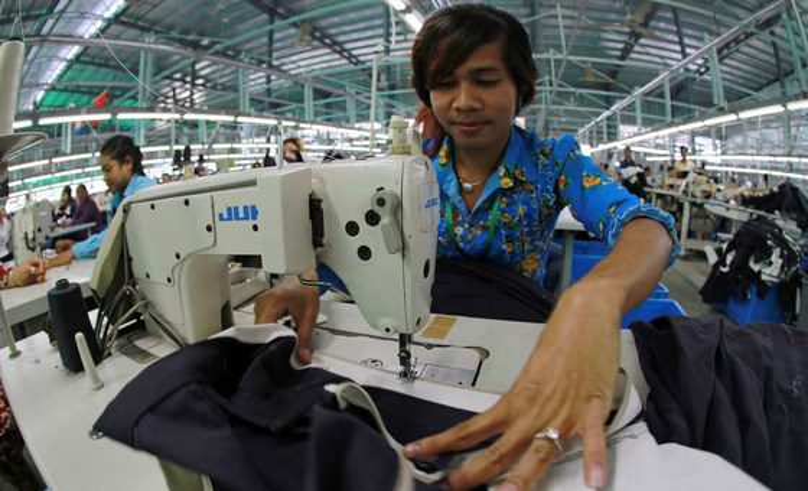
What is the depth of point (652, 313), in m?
1.944
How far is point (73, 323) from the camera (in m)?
0.876
